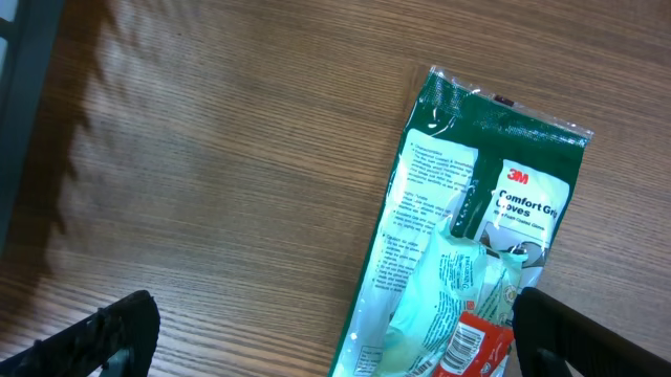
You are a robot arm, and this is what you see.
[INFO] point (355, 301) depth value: 239mm.
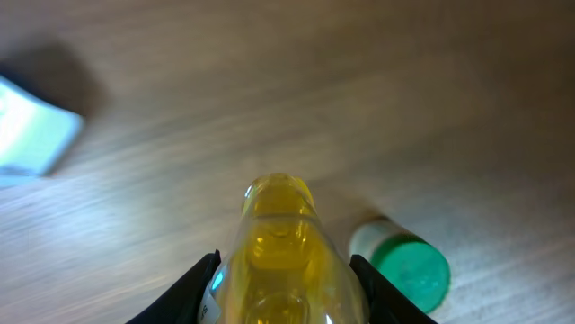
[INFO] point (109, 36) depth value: 304mm.
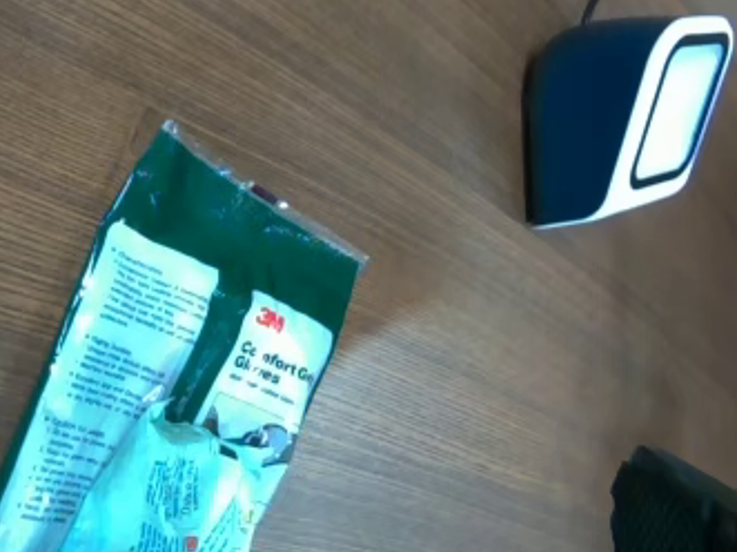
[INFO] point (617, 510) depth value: 102mm.
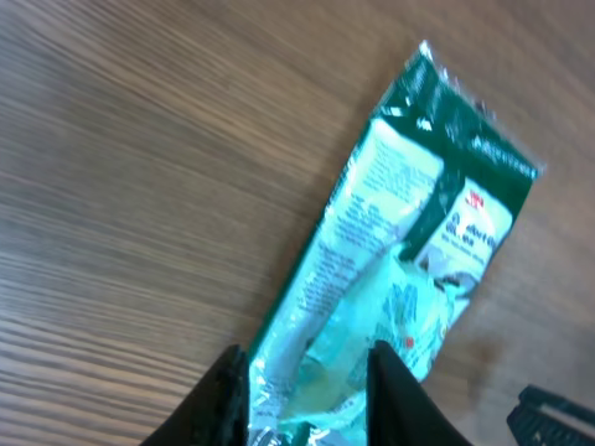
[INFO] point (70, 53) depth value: 177mm.
